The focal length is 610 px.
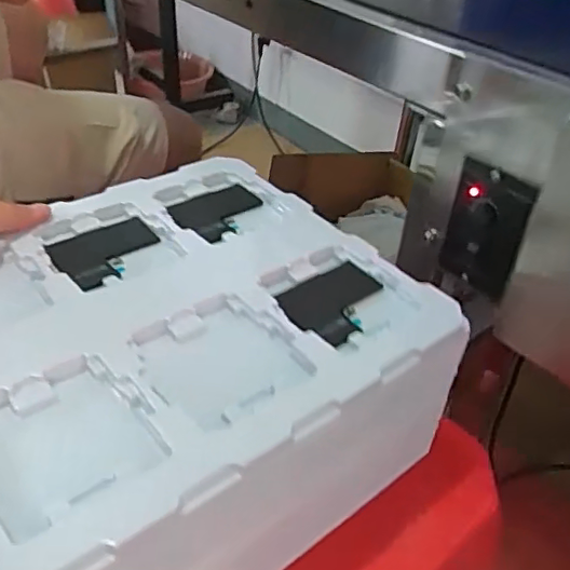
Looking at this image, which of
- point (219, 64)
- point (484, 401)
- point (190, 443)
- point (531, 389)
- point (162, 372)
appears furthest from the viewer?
point (219, 64)

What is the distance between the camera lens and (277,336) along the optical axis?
1.273 ft

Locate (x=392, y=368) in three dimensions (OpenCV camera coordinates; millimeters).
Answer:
(64, 50, 363)

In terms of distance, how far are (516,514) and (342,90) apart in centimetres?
126.7

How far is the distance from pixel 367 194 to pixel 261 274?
684mm

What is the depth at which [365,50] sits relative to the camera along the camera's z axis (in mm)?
474

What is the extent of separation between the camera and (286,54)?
179.7 centimetres

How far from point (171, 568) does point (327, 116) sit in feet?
5.632

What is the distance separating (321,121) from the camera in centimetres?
189.9

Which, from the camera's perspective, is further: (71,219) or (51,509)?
(71,219)

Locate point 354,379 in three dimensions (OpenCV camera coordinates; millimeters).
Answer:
(40, 55, 352)

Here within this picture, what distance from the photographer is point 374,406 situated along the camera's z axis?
0.368m

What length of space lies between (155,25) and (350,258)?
2.307m

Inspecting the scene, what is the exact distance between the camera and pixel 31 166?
75.2 centimetres

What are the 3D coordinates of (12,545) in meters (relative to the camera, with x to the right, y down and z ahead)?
(-0.117, 0.112, 0.261)

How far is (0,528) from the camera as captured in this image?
26.8 centimetres

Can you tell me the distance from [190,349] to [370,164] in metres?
0.737

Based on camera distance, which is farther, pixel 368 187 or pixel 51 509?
pixel 368 187

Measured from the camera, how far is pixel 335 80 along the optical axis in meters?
1.774

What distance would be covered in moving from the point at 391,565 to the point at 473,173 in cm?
28.1

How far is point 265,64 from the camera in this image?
1838 millimetres

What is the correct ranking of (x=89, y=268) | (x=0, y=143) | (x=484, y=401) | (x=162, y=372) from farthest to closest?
(x=484, y=401), (x=0, y=143), (x=89, y=268), (x=162, y=372)
